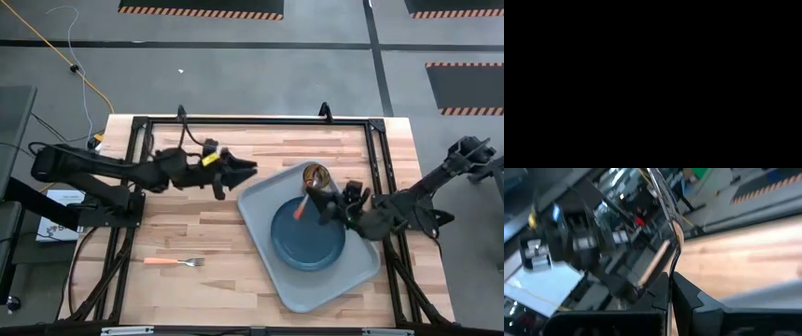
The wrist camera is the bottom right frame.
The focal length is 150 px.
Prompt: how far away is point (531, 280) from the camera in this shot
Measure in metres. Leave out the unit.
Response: 2.72

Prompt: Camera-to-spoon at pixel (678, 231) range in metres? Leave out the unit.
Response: 0.09

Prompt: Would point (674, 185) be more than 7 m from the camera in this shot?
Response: nope

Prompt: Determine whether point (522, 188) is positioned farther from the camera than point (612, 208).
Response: nope

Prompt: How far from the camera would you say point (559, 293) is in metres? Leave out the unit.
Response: 2.89

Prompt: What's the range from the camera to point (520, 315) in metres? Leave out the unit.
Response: 2.65

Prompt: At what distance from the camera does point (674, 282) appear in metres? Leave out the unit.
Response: 0.09

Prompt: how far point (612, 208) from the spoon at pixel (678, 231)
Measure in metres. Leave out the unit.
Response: 3.69

